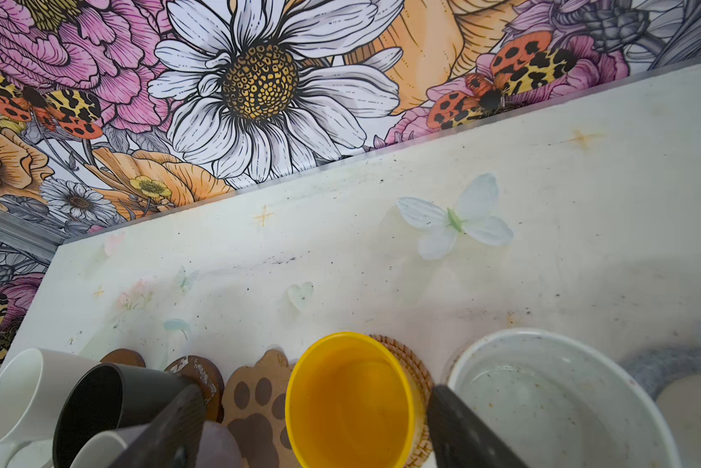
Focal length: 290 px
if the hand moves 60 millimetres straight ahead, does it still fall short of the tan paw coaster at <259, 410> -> yep
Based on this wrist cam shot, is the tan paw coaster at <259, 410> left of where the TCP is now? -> yep
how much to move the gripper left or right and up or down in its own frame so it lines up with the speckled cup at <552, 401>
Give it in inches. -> In the gripper's frame, pointing the fingers straight at the speckled cup at <552, 401> calls for a shift of 6.8 inches right and 4.1 inches down.
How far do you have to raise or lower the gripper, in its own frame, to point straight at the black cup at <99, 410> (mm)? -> The gripper's vertical error to the black cup at <99, 410>, expressed in its own frame, is 178 millimetres down.
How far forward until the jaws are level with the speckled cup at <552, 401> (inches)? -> Around 2.8 inches forward.
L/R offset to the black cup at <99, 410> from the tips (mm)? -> From here, 207 millimetres left.
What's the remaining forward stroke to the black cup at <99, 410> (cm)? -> 11.9 centimetres or so.
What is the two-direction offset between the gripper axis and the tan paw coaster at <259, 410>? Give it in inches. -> It's 2.1 inches left and 7.5 inches down in the gripper's frame.
